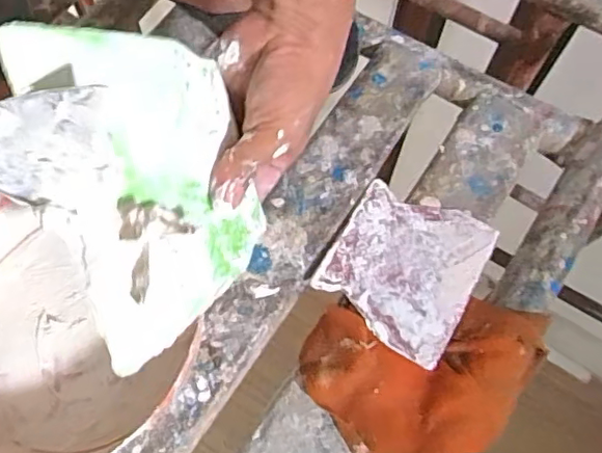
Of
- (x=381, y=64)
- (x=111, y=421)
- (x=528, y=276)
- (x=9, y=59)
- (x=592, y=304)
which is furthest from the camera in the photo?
(x=592, y=304)

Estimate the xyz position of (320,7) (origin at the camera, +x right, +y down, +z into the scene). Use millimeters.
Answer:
(11, -124, 341)

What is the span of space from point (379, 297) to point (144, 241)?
0.231 m

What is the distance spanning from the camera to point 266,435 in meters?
0.437

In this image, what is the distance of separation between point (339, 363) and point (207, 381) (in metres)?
0.097

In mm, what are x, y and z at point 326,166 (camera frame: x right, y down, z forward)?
(21, -50, 506)

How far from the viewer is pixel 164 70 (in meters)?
0.335

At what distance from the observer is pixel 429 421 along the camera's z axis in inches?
17.50

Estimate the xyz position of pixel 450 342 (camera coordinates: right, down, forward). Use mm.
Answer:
(111, 85, 468)

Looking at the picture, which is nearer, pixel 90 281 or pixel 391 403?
pixel 90 281

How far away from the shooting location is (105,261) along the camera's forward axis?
0.284m

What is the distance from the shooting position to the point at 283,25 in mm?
342

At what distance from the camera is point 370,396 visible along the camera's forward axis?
1.469 ft

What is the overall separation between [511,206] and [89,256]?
350 millimetres

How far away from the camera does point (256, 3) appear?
0.346 m

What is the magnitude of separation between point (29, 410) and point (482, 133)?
42.0cm

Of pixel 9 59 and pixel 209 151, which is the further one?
pixel 209 151

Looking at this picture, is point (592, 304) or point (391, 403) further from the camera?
point (592, 304)

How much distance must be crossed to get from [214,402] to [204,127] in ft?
0.672

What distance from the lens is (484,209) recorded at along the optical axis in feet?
1.645

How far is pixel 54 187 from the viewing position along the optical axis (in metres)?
0.279

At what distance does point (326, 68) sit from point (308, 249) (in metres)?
0.169

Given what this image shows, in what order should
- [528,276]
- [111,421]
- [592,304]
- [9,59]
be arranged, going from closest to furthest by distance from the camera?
[9,59], [111,421], [528,276], [592,304]
